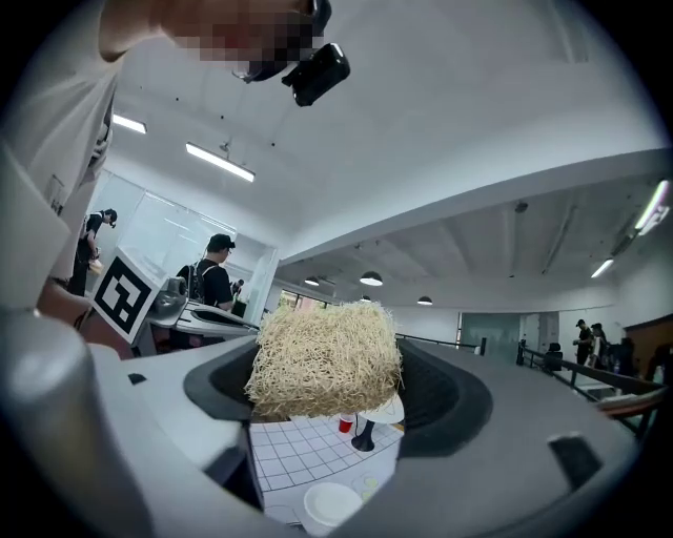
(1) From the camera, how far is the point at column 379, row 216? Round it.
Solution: 1.4 metres
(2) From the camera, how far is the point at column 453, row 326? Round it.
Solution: 4.3 metres
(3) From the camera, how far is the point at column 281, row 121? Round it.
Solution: 1.9 metres
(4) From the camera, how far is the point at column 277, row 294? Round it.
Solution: 5.4 metres
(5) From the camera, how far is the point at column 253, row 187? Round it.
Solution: 2.9 metres
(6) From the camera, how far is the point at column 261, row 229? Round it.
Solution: 3.1 metres
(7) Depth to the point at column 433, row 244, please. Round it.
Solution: 3.6 metres
